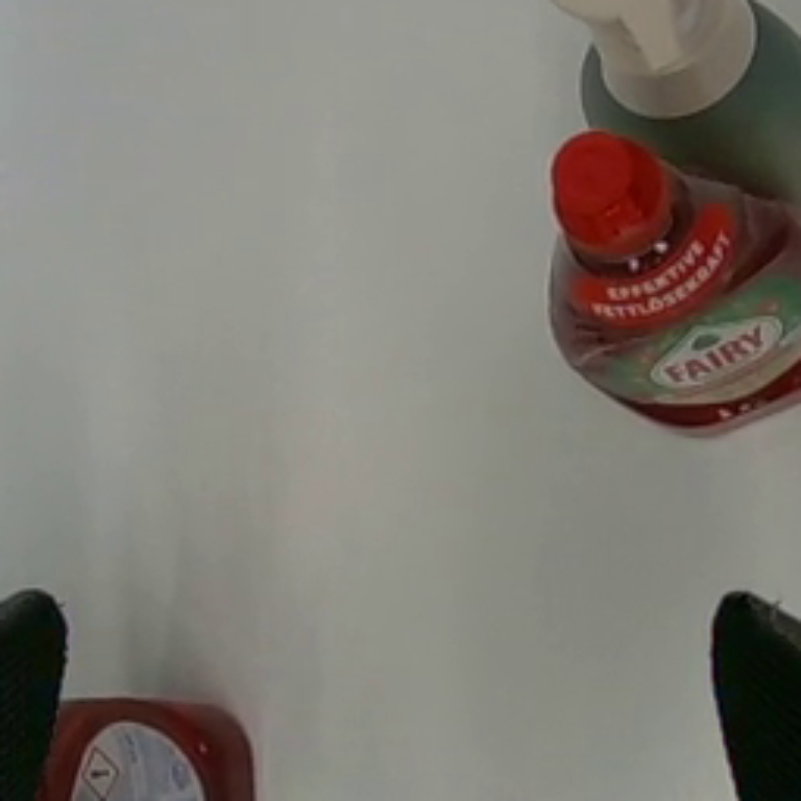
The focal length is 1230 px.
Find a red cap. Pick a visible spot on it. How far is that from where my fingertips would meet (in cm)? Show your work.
Where the fingertips would meet: at (388, 600), depth ≈ 14.9 cm
Red cap: at (611, 189), depth ≈ 30.6 cm
Ahead = object depth - fingertip depth = 30.6 - 14.9 = 15.7 cm
Right of the fingertips ≈ 5.4 cm
Down from the fingertips ≈ -8.5 cm
Total distance = √(ahead² + right² + down²) = √(15.7² + 5.4² + (-8.5)²) = 18.7 cm
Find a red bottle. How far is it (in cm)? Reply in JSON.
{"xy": [158, 768], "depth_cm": 48.2}
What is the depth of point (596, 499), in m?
0.508
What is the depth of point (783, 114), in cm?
37.8
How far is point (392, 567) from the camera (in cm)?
54.2
